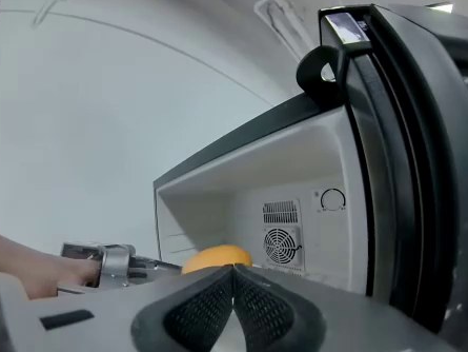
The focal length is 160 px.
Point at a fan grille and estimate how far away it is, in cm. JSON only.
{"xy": [282, 248], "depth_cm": 31.3}
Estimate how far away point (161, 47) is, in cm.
66.7
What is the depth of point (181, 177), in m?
0.231
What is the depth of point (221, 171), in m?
0.175
